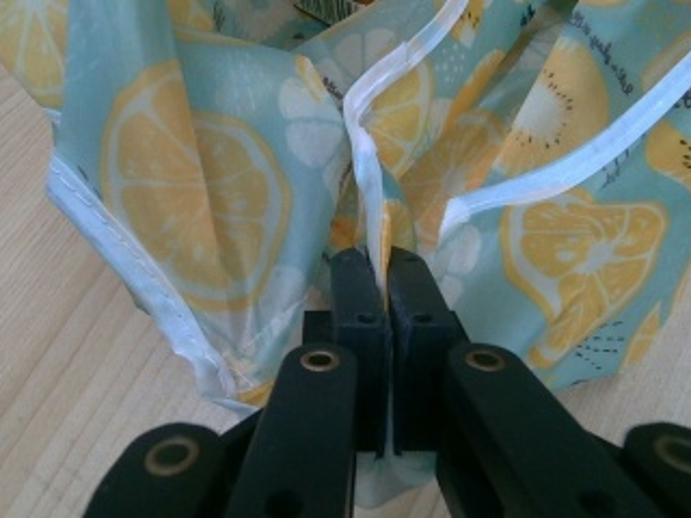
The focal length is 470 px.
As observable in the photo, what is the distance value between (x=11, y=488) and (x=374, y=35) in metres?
0.205

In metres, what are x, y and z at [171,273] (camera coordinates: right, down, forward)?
(-0.043, 0.003, 0.113)

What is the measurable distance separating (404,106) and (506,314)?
0.244 ft

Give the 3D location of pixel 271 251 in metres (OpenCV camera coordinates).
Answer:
(-0.020, -0.002, 0.126)

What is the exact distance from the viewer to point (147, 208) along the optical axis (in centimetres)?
10.9

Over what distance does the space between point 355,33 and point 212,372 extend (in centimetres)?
12.5

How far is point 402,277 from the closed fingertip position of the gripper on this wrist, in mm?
19

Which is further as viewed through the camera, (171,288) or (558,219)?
(558,219)

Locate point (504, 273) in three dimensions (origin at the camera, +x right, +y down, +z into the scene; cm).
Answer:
(4.5, 0.4, 13.5)

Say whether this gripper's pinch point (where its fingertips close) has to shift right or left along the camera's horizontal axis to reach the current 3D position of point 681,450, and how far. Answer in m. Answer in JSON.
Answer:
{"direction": "right", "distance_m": 0.036}

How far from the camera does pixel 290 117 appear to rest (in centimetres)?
13.2

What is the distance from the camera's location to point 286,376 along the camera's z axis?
6.8 centimetres

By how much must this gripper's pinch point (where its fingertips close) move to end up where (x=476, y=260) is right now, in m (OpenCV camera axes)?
(0.033, -0.007, 0.024)

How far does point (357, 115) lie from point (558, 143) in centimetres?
6.5

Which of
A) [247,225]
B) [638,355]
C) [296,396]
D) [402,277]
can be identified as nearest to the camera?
[296,396]

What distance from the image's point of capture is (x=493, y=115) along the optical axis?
17.1 centimetres

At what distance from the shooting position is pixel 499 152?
15.3 centimetres

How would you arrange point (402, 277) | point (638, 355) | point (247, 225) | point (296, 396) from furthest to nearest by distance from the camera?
1. point (638, 355)
2. point (247, 225)
3. point (402, 277)
4. point (296, 396)

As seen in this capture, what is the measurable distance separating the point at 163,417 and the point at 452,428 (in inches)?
4.83

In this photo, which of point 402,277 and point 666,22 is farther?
point 666,22

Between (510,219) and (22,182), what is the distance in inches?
7.64

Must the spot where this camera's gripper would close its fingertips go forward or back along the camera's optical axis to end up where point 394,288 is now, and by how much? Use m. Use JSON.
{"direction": "back", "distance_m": 0.021}

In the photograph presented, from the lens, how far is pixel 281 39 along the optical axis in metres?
0.197

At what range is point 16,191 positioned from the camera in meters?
0.191

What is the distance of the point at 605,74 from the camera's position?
15.6 cm

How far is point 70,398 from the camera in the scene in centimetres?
16.6

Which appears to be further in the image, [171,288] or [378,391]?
[171,288]
